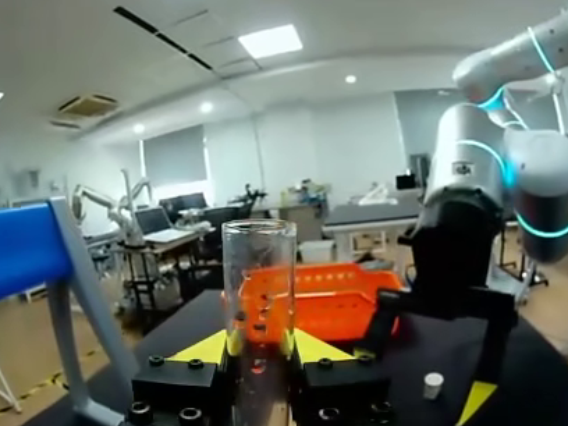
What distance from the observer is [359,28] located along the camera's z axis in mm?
2705

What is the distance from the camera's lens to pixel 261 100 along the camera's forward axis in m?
4.728

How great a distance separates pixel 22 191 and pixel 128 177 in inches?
86.81

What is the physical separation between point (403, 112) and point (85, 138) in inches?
225.70

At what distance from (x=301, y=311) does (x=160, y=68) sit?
3477 millimetres

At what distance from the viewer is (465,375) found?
28.0cm

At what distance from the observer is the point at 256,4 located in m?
2.111

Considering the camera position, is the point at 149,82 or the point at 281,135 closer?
the point at 149,82

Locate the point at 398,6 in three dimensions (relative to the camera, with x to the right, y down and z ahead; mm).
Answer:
(1162, -2007, 2208)

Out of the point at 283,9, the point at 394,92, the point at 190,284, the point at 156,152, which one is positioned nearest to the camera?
the point at 190,284

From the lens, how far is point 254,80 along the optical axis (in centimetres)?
375.9

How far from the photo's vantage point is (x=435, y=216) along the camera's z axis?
229 mm

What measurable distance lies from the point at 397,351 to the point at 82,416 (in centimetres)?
44.2

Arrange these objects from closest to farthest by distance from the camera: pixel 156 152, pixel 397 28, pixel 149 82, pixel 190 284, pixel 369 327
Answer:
1. pixel 369 327
2. pixel 190 284
3. pixel 397 28
4. pixel 149 82
5. pixel 156 152

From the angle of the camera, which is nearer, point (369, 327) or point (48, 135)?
point (369, 327)

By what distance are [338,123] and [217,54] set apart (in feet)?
8.673

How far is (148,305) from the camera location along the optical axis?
2288 millimetres

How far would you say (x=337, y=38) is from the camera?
2.935 meters

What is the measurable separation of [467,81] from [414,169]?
188.02 inches

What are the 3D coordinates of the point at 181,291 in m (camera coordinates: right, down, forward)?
(-0.900, 0.699, 2.452)

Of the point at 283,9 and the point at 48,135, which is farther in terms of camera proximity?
the point at 48,135

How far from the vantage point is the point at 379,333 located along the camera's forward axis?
0.234 m

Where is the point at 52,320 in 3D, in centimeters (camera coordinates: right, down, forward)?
(-24.3, 11.4, 22.7)
